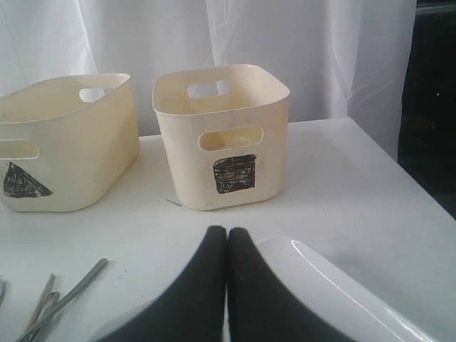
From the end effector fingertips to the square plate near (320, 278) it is 11 in.
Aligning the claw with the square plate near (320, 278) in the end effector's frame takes 4 in to the right and 7 in down.
